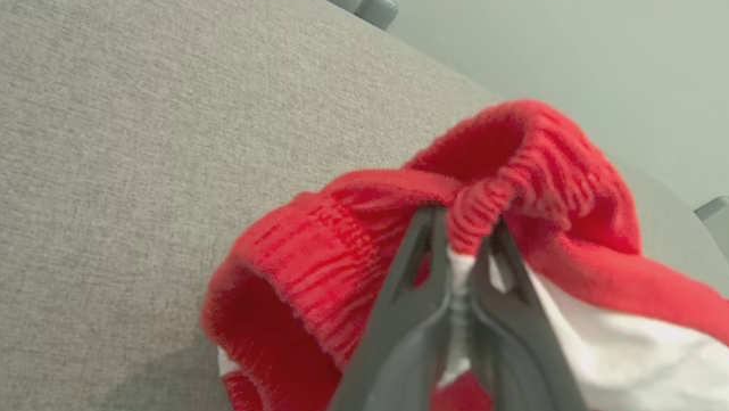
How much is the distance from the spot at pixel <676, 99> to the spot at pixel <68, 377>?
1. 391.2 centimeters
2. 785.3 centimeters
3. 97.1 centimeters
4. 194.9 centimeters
3
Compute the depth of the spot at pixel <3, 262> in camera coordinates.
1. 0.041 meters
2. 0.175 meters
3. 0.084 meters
2
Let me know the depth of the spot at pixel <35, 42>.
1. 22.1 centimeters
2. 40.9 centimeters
1
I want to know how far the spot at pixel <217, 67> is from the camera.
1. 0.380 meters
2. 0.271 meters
2
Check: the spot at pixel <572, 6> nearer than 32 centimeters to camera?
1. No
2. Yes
1
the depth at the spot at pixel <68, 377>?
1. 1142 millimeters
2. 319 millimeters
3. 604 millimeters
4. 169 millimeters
4
